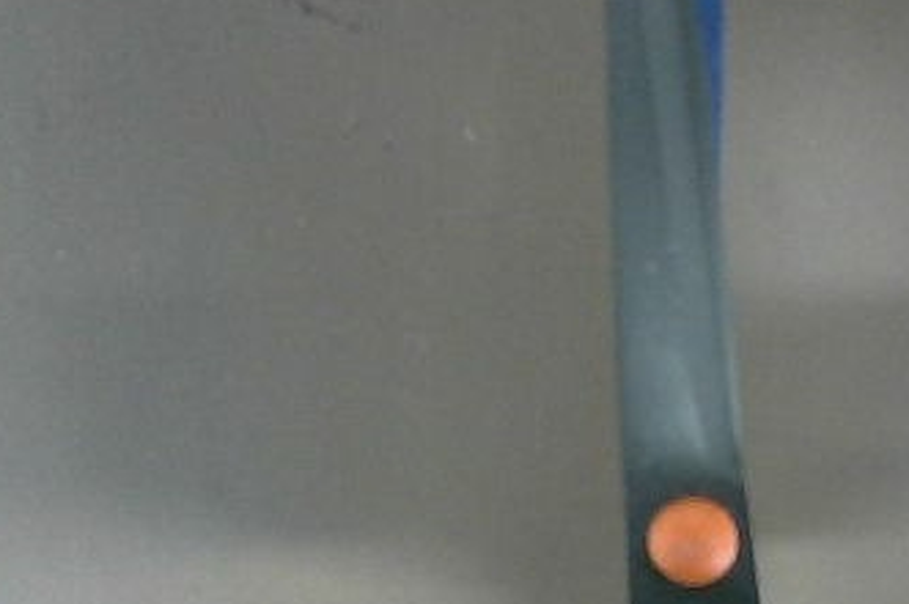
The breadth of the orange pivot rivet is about 10 mm.
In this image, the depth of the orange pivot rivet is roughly 141 mm.
